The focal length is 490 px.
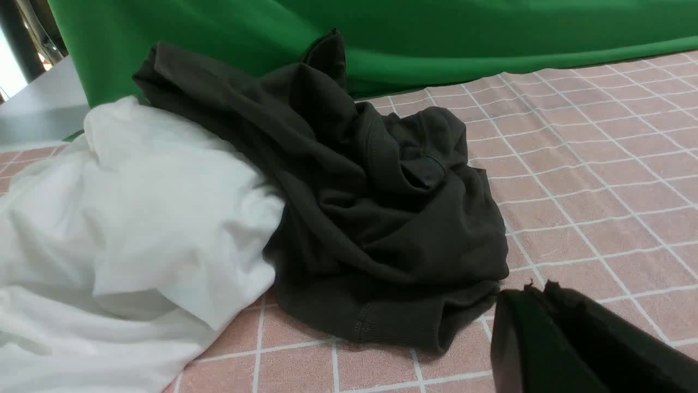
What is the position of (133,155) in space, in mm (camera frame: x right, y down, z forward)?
(-141, -30, 320)

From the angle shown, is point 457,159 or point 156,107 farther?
point 156,107

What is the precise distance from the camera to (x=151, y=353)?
0.980 feet

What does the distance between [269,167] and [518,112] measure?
0.317m

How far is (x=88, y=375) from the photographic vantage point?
284 mm

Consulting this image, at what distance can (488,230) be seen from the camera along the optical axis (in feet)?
1.093

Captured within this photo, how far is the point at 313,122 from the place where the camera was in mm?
398

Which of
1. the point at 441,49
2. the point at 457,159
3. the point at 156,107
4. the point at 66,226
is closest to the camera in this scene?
the point at 66,226

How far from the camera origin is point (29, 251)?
0.301 meters

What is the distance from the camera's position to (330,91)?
1.293ft

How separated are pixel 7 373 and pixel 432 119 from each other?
0.336 metres

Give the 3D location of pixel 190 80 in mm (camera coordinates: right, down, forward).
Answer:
(-123, -93, 378)

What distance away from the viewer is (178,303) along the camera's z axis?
11.96 inches

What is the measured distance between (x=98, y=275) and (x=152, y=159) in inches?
3.08

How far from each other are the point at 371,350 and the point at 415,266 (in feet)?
0.196

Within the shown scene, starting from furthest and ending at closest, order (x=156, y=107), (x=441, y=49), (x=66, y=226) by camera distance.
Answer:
(x=441, y=49), (x=156, y=107), (x=66, y=226)

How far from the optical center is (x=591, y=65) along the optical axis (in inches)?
24.76

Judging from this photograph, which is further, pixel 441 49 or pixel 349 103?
pixel 441 49

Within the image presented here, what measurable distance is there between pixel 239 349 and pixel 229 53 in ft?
1.377

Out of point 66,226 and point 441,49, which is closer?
point 66,226

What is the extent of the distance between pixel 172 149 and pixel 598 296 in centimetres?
29.3

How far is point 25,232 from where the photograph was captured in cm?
29.9

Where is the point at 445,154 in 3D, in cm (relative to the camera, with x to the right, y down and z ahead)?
(7.3, -3.7, 38.1)
